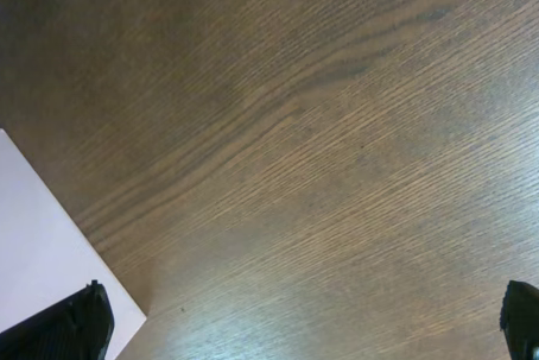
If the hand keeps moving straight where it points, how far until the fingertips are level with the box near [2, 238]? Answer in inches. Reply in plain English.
Something like 5.3 in.
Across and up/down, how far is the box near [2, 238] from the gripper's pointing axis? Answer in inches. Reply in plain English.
It's 7.6 in left and 3.0 in down.
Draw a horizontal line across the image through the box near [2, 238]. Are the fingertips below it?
Yes.
